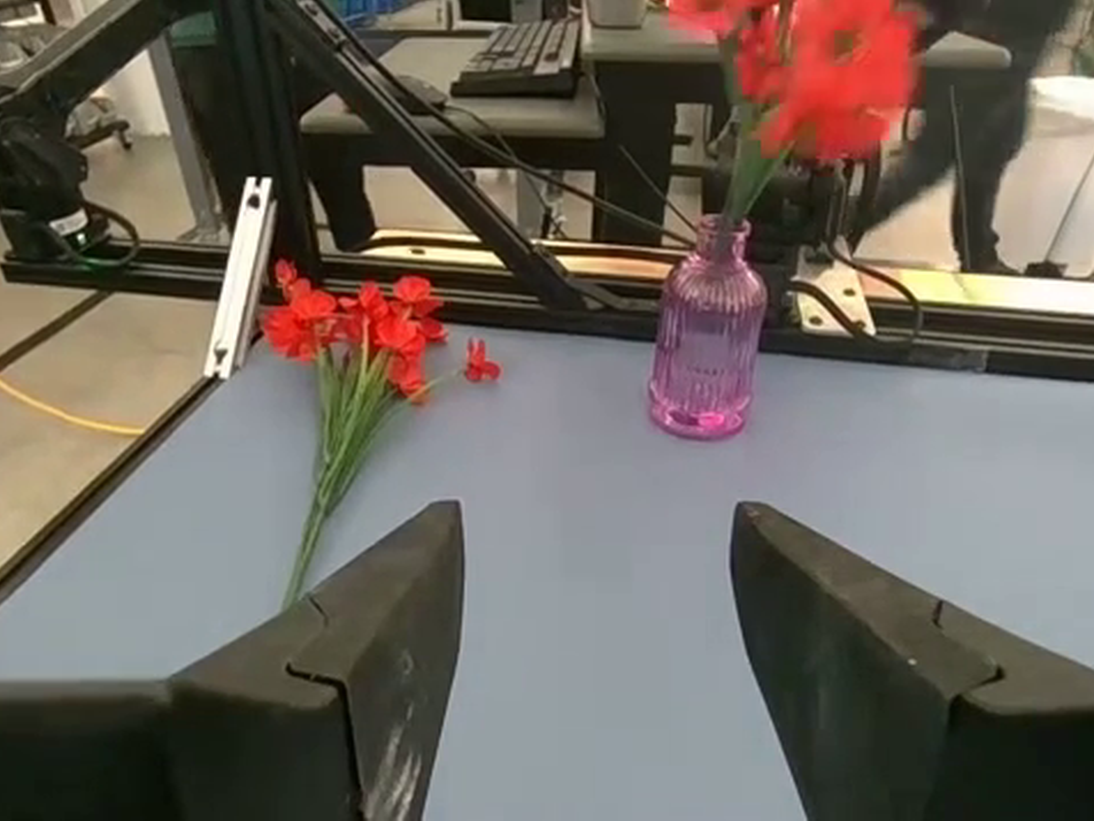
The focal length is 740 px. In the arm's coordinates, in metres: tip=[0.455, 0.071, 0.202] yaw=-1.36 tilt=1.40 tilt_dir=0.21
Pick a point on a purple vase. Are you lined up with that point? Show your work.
Purple vase: pixel (713, 302)
Going straight down, the gripper lands: below the picture
Gap right in the picture ≈ 0.090 m
Gap up in the picture ≈ 0.308 m
Picture right, in the arm's axes = (cos(yaw), sin(yaw)) = (cos(-1.36), sin(-1.36)) = (0.209, -0.978)
Picture up, in the arm's axes = (-sin(yaw), cos(yaw)) = (0.978, 0.209)
Move = gap right * picture right + gap up * picture up = 0.090 * (0.209, -0.978) + 0.308 * (0.978, 0.209) = (0.320, -0.024) m
New position = tip + move = (0.455, 0.071) + (0.320, -0.024) = (0.775, 0.047) m
Distance to move = sqrt(0.320^2 + (-0.024)^2) = 0.321 m
Lined up (within 0.02 m)? 0.321 >= 0.02, so no
